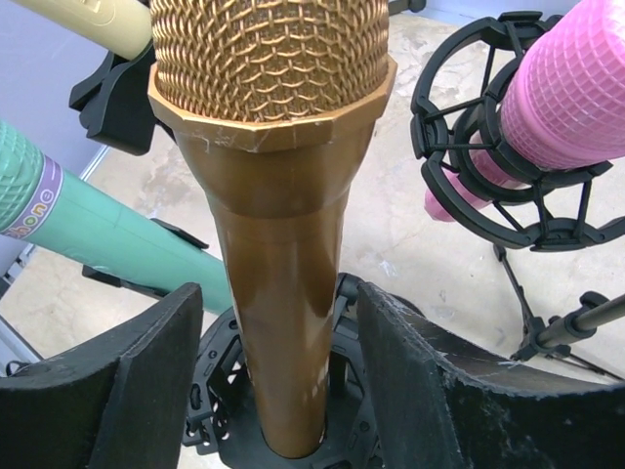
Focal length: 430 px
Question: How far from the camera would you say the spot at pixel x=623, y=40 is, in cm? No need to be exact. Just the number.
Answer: 10

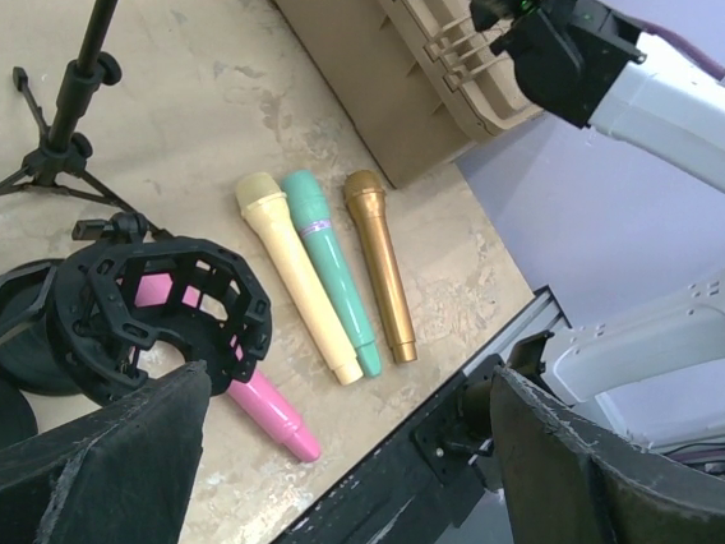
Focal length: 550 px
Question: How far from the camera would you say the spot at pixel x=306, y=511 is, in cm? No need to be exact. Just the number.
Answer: 50

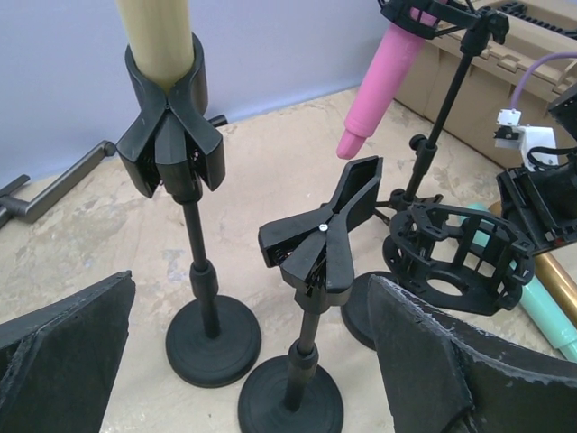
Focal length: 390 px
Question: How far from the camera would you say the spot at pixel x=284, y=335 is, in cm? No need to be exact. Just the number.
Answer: 46

